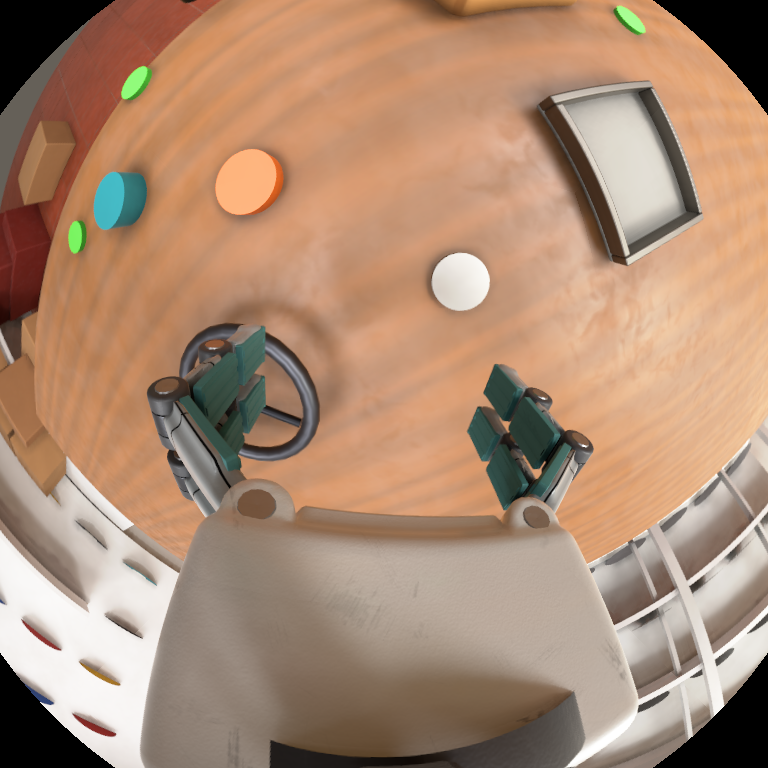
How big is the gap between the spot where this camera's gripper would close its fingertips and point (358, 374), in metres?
0.096

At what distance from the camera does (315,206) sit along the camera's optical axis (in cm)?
17.4

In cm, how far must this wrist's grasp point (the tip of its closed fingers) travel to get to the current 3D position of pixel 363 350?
8.8

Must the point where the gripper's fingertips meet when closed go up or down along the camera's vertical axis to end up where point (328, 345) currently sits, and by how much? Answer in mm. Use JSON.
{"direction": "up", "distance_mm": 32}

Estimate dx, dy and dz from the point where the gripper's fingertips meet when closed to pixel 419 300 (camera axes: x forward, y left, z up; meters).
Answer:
(0.059, -0.031, 0.064)

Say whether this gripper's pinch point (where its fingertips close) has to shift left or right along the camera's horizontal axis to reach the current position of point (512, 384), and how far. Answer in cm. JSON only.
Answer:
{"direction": "right", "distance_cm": 6.5}

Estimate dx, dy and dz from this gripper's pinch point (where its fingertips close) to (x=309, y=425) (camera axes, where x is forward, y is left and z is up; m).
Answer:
(0.065, 0.054, -0.032)

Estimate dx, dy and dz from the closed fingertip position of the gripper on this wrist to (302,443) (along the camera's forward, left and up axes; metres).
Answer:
(0.075, 0.064, -0.049)

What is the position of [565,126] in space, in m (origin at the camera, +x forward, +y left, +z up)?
(0.110, -0.129, 0.183)

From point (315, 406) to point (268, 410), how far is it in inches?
1.66

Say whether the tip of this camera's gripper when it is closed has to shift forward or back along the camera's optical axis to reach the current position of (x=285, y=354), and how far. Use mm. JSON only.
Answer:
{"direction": "forward", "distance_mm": 37}

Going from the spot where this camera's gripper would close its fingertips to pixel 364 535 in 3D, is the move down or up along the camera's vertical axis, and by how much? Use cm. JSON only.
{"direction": "down", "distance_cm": 2.7}

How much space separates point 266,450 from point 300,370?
9.6 cm

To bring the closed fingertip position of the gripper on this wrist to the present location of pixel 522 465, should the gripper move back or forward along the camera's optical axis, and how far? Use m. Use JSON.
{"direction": "back", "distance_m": 0.032}

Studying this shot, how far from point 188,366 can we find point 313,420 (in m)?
0.115

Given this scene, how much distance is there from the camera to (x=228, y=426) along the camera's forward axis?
0.103 m

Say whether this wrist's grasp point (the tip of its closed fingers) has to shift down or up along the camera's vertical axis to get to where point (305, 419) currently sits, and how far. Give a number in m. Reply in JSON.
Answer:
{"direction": "down", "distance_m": 0.027}

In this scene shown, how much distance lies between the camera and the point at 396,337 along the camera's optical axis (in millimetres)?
224

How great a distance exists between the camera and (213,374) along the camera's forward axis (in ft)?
0.274

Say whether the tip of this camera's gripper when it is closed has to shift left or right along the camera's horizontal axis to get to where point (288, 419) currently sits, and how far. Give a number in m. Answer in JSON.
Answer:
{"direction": "left", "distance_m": 0.073}
